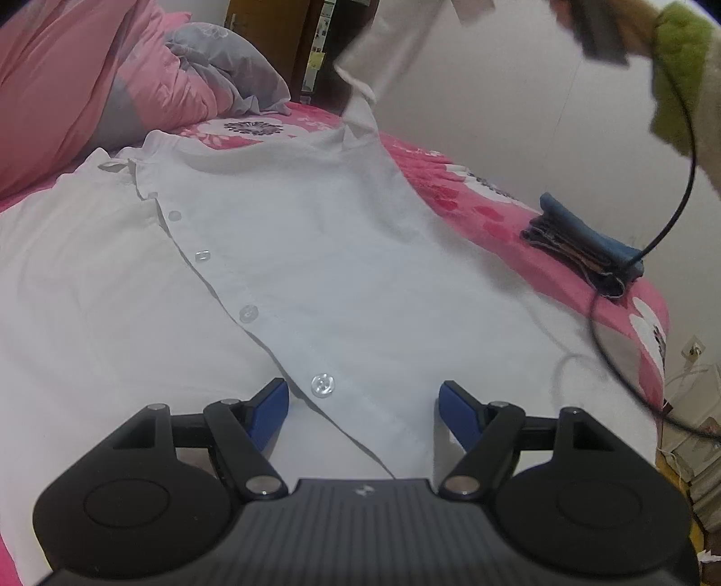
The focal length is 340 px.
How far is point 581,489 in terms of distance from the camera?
0.051m

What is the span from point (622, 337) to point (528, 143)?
1.171 m

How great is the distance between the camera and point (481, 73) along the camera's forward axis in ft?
3.735

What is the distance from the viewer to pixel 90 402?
0.115m

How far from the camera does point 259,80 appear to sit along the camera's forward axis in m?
0.650

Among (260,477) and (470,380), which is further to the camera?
(470,380)

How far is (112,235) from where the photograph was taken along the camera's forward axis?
21.3cm

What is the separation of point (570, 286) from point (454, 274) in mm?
184

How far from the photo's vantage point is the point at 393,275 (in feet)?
0.830

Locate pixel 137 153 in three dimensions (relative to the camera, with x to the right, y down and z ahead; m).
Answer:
(-0.302, -0.210, 0.339)

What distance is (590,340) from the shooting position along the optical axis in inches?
10.18

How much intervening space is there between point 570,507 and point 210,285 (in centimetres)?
21.1

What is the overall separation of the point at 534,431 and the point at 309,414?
0.327ft

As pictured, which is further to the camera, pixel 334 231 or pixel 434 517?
pixel 334 231

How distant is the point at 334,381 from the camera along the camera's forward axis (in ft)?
0.539

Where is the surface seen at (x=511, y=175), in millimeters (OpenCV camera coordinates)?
(619, -563, 1226)

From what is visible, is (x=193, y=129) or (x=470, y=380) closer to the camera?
(x=470, y=380)

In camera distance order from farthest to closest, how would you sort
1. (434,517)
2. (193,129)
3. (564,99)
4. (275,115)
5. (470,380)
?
(564,99)
(275,115)
(193,129)
(470,380)
(434,517)

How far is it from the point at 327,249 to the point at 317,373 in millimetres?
125

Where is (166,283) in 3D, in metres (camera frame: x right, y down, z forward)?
(-0.127, -0.017, 0.191)

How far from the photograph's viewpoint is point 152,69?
316 mm

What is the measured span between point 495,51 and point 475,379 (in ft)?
5.012

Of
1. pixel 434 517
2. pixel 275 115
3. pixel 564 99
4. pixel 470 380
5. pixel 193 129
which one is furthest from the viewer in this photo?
pixel 564 99
